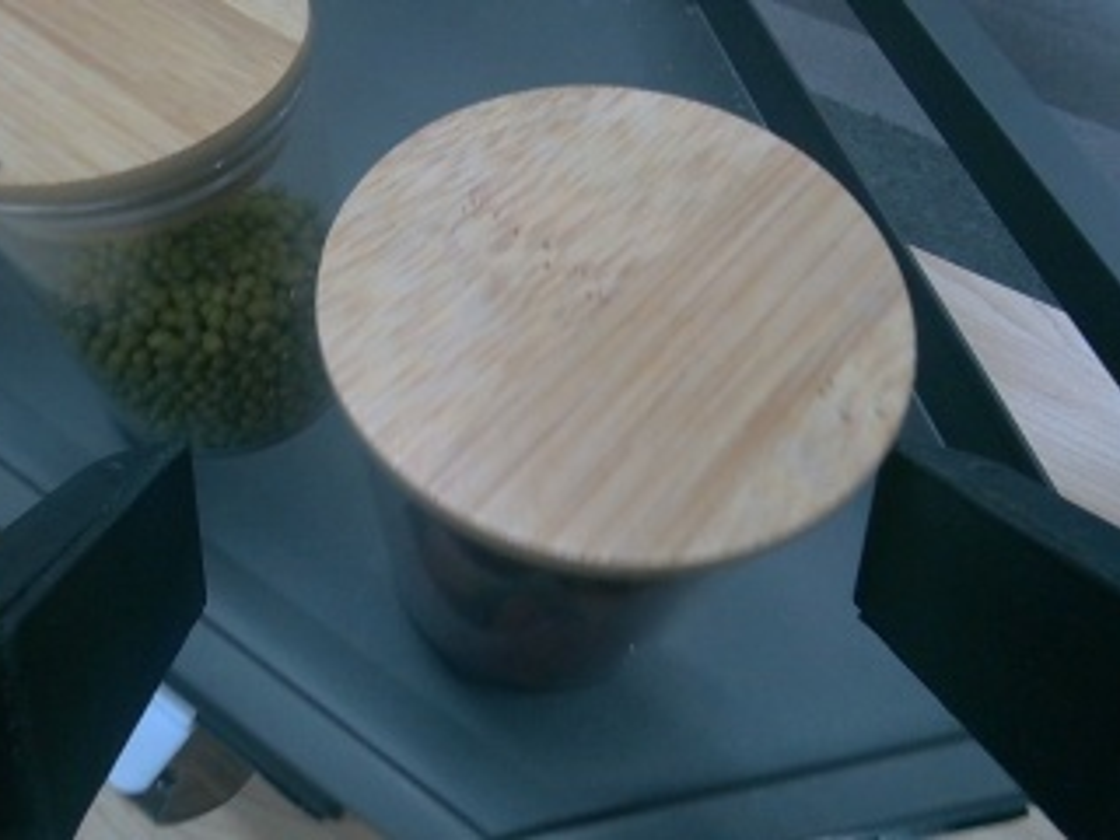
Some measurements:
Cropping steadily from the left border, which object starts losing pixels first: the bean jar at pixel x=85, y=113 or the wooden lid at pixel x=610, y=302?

the bean jar

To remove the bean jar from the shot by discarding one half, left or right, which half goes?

left

